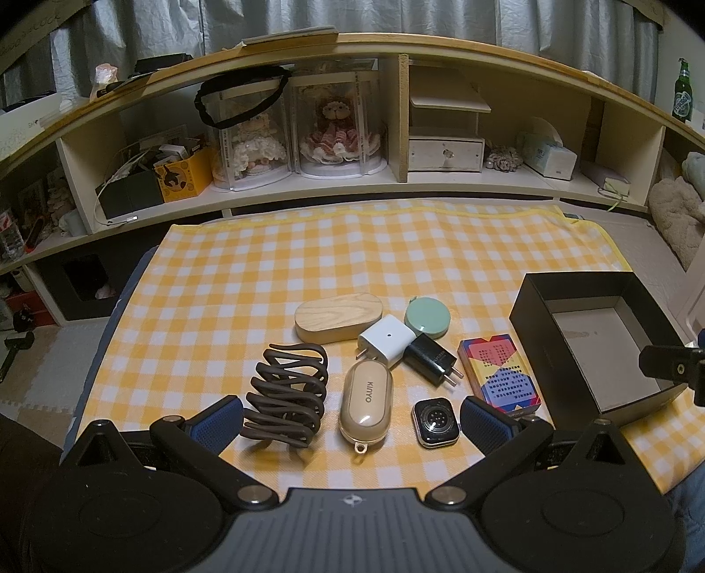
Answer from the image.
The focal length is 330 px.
<question>closer one? the point at <617, 242> / the point at <235, 283></question>
<answer>the point at <235, 283></answer>
<question>Depth estimate for the point at <458, 146>, please.</question>
<answer>around 58.7 cm</answer>
<question>Identify the one closer to the camera: the point at <306, 273> or the point at <399, 377>.</question>
<answer>the point at <399, 377></answer>
<question>How far does the point at <510, 255> lie from the point of view of this shot?</question>
<answer>around 44.3 cm</answer>
<question>the camera and the point at <578, 178> more than 100 cm apart?</question>
<answer>no</answer>
<question>So how far is the point at <235, 283> from the point at <510, 255>?</question>
<answer>around 39.0 cm</answer>
